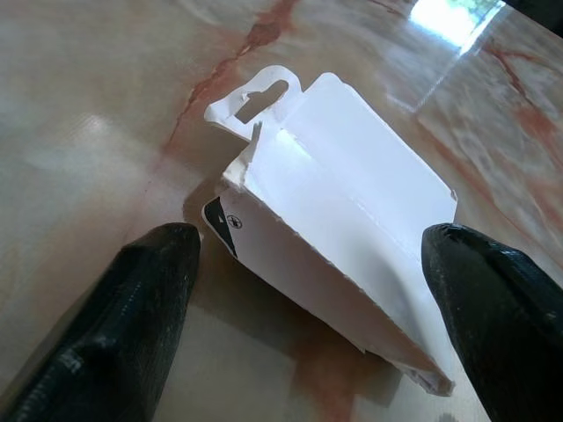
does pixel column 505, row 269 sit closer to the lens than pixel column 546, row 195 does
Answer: Yes
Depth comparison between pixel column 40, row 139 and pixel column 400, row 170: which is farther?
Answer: pixel column 400, row 170
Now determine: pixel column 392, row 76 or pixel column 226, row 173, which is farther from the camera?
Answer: pixel column 392, row 76
